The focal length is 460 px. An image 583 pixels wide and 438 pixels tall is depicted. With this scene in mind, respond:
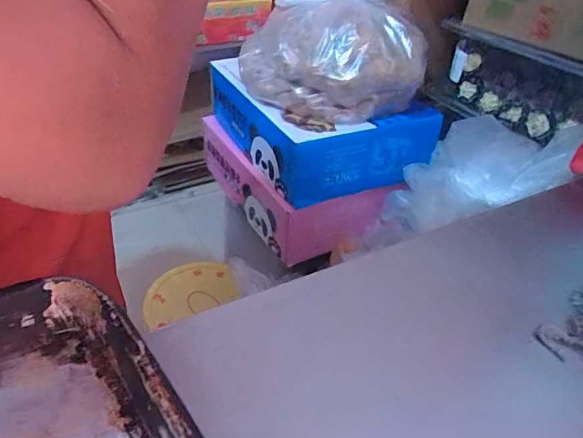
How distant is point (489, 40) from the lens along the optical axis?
71.6 cm

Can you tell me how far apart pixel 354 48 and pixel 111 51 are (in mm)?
571

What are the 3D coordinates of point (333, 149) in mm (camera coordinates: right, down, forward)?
(66, -111, 754)

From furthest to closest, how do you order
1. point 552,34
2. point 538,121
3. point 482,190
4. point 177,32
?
point 552,34 > point 538,121 > point 482,190 > point 177,32

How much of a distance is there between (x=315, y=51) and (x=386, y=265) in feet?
1.14

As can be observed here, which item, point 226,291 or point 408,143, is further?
point 226,291

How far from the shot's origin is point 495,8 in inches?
27.88

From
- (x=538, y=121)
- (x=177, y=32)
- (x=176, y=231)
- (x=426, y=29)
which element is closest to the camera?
(x=177, y=32)

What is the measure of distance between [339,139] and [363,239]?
170 millimetres

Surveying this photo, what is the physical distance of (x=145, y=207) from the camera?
1751 mm

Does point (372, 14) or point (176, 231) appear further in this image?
point (176, 231)

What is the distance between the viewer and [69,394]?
233 millimetres

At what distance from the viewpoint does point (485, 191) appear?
1.853ft

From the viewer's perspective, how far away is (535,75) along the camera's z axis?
0.71 meters

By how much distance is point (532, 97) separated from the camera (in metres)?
0.72

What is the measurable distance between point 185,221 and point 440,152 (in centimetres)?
117.1

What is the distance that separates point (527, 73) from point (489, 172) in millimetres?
252

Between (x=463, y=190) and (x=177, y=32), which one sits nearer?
(x=177, y=32)

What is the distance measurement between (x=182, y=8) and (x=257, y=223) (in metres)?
0.68

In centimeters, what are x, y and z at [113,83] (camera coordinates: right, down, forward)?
(-6.7, -5.0, 16.8)

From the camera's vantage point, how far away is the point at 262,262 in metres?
0.86

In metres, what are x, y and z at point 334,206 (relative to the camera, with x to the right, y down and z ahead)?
(0.074, -0.022, 0.825)

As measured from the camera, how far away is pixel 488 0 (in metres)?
0.72
